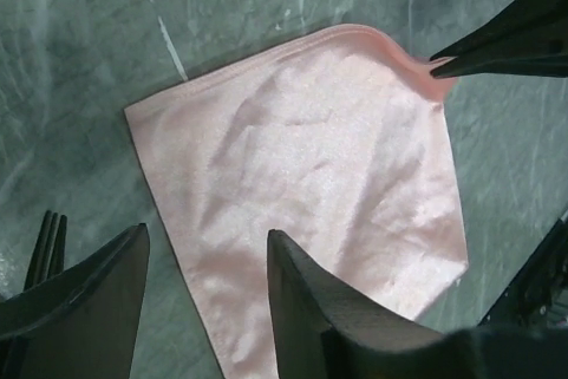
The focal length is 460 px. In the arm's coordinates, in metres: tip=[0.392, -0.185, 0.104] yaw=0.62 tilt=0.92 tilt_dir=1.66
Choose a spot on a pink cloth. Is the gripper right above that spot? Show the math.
Pink cloth: at (315, 138)
Going straight down, the gripper lands at: (109, 198)
Gap right in the image ~ 0.137 m
Gap up in the image ~ 0.027 m
Image right, in the arm's axes = (cos(yaw), sin(yaw)) = (cos(0.62), sin(0.62)) = (0.814, 0.581)
Image up, in the arm's axes = (-sin(yaw), cos(yaw)) = (-0.581, 0.814)
Move = gap right * image right + gap up * image up = 0.137 * (0.814, 0.581) + 0.027 * (-0.581, 0.814) = (0.096, 0.102) m
Goal = tip + move = (0.392, -0.185) + (0.096, 0.102) = (0.488, -0.083) m
Length of the move = sqrt(0.096**2 + 0.102**2) = 0.140 m
Lined up (within 0.02 m)? 0.140 >= 0.02, so no
